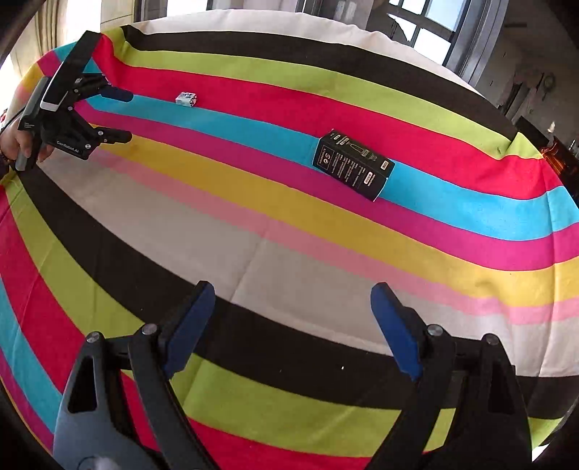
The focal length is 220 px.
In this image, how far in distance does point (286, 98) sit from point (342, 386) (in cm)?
33.6

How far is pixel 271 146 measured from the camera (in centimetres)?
25.7

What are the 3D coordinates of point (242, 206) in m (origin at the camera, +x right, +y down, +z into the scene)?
(-0.043, -0.016, 0.192)

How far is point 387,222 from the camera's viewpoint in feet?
0.71

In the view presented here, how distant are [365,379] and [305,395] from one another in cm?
4.3

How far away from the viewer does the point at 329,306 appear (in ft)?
0.50

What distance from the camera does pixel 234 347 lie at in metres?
0.12

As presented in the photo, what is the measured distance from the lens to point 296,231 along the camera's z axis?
0.19 m

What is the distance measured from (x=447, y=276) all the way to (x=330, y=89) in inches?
10.86

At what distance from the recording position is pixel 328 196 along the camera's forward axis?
0.731 feet

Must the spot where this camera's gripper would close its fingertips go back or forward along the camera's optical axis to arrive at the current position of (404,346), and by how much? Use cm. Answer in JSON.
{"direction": "back", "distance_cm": 5.9}

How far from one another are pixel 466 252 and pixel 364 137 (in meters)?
0.20

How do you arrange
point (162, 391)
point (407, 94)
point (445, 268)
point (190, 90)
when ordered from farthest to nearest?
point (190, 90)
point (407, 94)
point (445, 268)
point (162, 391)

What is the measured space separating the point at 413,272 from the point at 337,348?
10.5 centimetres

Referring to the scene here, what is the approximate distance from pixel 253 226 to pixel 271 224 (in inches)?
0.62

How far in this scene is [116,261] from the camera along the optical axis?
13.5cm

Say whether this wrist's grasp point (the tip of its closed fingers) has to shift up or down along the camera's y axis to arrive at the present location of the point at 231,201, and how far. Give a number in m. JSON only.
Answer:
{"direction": "up", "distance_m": 0.058}

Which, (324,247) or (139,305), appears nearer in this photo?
(139,305)

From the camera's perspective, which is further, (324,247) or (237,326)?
(324,247)

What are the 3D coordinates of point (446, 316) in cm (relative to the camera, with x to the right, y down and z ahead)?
(14.6, 8.6, 16.1)

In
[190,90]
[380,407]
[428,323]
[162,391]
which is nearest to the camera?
[162,391]

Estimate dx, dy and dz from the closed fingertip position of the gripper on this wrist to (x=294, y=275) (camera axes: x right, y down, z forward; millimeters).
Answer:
(1, 1, 34)

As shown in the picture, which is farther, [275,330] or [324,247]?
[324,247]

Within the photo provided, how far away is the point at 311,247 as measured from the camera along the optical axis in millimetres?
181

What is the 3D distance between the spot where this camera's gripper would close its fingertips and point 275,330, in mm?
35

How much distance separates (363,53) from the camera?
8.63 inches

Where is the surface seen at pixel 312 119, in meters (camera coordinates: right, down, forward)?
(0.028, -0.146, 0.284)
